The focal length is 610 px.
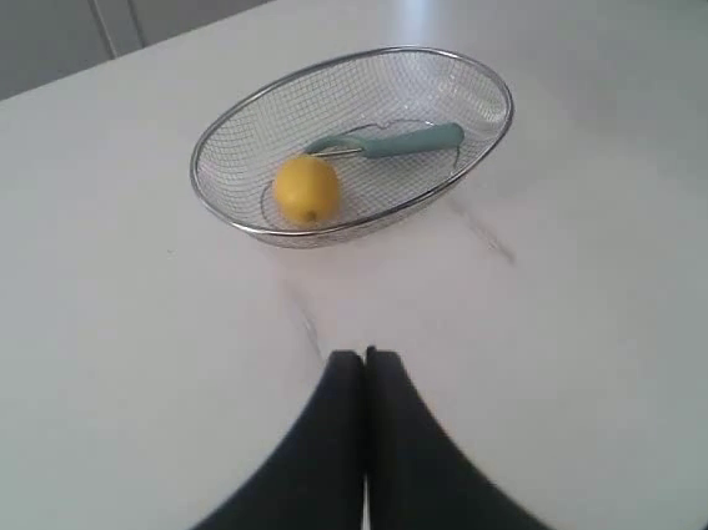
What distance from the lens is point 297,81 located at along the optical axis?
60.1 centimetres

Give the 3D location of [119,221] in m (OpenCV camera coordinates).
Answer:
(-0.220, -0.041, 0.577)

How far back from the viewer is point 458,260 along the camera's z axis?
518 mm

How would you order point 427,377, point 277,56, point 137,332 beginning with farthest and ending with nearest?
point 277,56, point 137,332, point 427,377

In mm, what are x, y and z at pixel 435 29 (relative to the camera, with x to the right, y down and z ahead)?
(104, -301, 772)

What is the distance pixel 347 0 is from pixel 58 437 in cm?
65.6

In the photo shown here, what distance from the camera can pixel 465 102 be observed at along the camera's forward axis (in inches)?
23.40

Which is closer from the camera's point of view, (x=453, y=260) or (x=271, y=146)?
(x=453, y=260)

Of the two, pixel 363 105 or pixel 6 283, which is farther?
pixel 363 105

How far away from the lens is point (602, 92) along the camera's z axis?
66.2 cm

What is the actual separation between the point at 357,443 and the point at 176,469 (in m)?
0.38

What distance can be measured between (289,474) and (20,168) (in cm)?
66.0

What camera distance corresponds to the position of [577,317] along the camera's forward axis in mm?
472

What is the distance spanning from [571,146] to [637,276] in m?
0.17

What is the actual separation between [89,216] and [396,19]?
46.3 cm

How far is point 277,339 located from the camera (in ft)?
1.60

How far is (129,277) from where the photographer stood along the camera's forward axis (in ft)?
1.75

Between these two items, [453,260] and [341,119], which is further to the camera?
[341,119]

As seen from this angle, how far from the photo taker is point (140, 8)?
3.464 feet

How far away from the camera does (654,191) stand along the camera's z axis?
55.5cm

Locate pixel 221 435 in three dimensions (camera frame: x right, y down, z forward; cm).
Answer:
(-9.4, 12.1, 44.4)

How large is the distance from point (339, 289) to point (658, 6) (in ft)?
1.99

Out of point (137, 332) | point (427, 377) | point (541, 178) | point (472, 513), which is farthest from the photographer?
point (541, 178)
